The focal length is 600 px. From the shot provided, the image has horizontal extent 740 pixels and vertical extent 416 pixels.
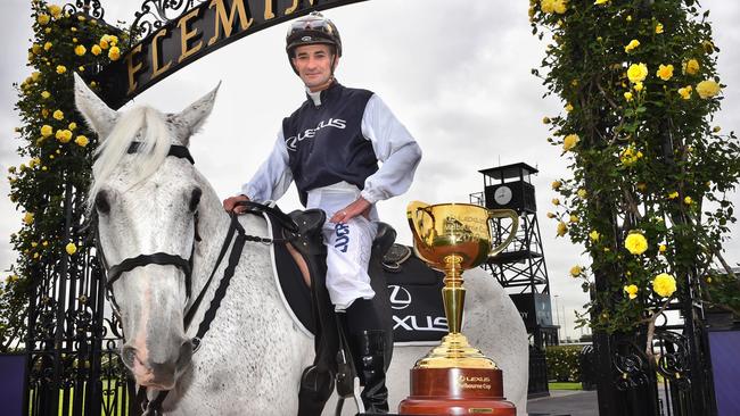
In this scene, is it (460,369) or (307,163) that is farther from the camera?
(307,163)

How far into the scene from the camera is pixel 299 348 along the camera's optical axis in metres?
2.68

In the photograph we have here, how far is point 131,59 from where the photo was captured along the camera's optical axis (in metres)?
6.17

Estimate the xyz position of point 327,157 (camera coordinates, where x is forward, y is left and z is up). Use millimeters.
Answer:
(3131, 222, 264)

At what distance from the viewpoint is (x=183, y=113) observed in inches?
105

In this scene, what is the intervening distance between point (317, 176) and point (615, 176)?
1.75 m

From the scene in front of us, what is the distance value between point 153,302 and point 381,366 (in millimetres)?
1180

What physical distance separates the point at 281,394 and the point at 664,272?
2261 mm

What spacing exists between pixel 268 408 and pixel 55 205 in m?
4.37

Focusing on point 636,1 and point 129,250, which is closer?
point 129,250

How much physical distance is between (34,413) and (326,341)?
4273 millimetres

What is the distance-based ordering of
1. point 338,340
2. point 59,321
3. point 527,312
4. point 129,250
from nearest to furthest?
point 129,250 → point 338,340 → point 59,321 → point 527,312

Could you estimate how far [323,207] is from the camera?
10.4 feet

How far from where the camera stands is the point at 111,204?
222 cm

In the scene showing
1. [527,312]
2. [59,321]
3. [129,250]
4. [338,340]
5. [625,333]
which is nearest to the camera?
[129,250]

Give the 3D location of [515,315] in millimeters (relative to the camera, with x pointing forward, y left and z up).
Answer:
(3877, -937, -694)

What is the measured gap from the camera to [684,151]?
3.50m

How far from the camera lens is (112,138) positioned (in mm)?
2391

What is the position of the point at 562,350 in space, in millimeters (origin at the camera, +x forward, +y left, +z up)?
(25703, -8256, -6113)

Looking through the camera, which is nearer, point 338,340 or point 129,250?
point 129,250

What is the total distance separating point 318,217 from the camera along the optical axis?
2887 mm

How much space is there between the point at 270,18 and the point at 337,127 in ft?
9.48

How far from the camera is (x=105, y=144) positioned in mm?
2428
